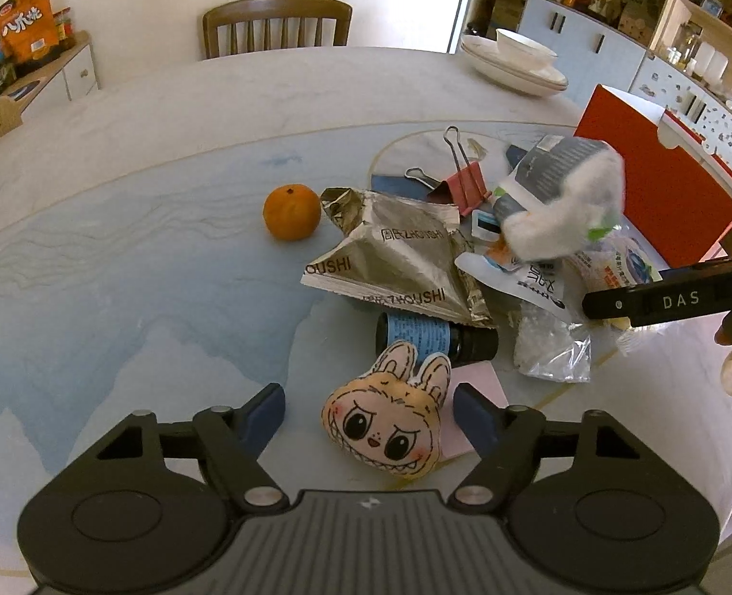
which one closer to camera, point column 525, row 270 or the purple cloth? This image doesn't seem to have a purple cloth in it.
Looking at this photo, what's the depth of the pale round counter @ column 190, row 143? Maybe 11.2 in.
Tell me the distance between the plush doll @ column 387, row 416 and point column 649, row 177. About 14.3 in, straight-line.
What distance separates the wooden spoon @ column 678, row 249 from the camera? There isn't a wooden spoon in this view.
camera to point column 217, row 330 distance pls Close to 7.1 in.
